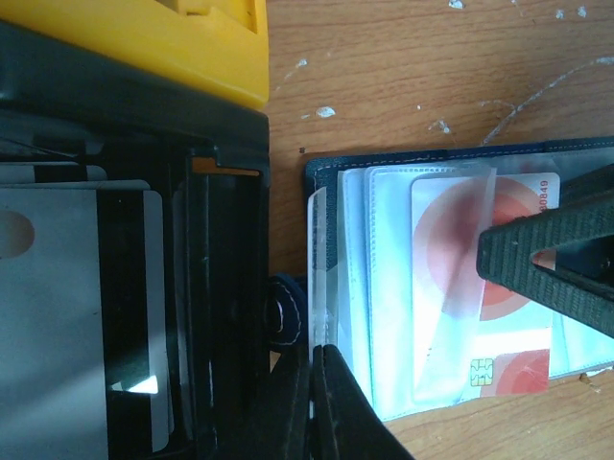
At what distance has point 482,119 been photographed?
151 millimetres

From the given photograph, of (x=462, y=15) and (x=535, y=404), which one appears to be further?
(x=535, y=404)

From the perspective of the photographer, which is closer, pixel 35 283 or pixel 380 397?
pixel 35 283

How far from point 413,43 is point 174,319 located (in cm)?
12.9

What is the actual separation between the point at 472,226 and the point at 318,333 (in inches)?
2.66

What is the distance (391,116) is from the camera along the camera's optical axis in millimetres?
140

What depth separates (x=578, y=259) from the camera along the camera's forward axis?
0.144m

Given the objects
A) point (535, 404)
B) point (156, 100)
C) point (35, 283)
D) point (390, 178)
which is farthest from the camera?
point (535, 404)

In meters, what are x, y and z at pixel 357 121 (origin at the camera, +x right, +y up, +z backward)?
(0.019, 0.040, -0.136)

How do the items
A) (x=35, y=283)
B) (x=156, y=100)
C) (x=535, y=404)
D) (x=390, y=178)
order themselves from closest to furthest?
(x=156, y=100) → (x=35, y=283) → (x=390, y=178) → (x=535, y=404)

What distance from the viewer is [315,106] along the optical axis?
131 millimetres

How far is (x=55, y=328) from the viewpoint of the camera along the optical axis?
10.3cm

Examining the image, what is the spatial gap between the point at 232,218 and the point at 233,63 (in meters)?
0.034

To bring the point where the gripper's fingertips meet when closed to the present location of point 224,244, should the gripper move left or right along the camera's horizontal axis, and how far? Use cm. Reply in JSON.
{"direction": "left", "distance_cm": 2.0}

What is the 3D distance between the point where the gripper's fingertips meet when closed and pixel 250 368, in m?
0.016

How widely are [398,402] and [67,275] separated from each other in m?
0.120

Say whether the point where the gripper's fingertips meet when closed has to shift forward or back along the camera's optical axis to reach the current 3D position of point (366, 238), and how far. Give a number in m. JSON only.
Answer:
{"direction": "forward", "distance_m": 0.036}

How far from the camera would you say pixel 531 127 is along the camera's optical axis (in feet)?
0.521

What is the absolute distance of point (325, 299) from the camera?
0.132 meters

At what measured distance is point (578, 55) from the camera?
0.162 meters

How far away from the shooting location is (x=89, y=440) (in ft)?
0.358

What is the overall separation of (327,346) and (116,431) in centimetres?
7.4

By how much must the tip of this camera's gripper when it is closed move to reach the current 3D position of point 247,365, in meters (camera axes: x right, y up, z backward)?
(-0.016, 0.000, -0.003)

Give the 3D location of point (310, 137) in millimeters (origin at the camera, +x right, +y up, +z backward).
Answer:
(2, 33, -132)

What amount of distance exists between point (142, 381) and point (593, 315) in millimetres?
135

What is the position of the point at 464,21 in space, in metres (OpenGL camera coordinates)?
(0.062, 0.081, -0.144)

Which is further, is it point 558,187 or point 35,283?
point 558,187
